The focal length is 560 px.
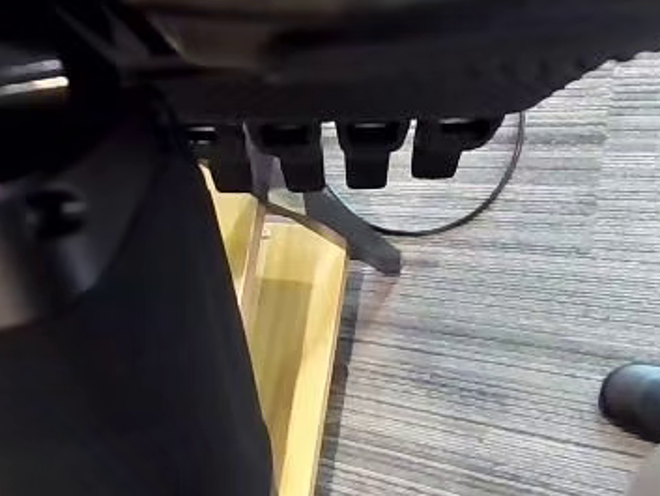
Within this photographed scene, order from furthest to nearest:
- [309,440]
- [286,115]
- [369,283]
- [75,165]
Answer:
[369,283] → [309,440] → [286,115] → [75,165]

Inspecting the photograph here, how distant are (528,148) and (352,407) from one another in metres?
0.319

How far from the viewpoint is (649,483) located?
13.8cm

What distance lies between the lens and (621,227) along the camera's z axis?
20.57 inches

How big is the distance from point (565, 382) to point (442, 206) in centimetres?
20.7

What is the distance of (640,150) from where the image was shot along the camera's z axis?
1.742 feet

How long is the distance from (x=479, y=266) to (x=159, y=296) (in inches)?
21.32

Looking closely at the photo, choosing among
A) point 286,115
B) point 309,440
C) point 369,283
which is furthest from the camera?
point 369,283

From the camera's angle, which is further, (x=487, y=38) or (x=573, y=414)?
(x=573, y=414)

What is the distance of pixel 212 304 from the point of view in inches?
2.10

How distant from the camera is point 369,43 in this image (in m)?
0.050

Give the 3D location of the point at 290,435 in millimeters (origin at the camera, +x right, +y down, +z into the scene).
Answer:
(-35, 171, 499)

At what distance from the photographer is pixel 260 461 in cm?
6.1

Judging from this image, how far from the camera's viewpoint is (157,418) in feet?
0.156

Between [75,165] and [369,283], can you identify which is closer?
[75,165]

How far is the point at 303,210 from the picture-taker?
38.5 centimetres

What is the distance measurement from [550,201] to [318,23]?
548 millimetres

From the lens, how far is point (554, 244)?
1.776 feet

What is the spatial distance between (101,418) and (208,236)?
0.066 feet

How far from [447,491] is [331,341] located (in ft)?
0.606

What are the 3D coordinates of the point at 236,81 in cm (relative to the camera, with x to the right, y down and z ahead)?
(-0.9, -1.7, 5.7)

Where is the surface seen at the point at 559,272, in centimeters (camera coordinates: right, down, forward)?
(21.7, 2.4, 53.4)
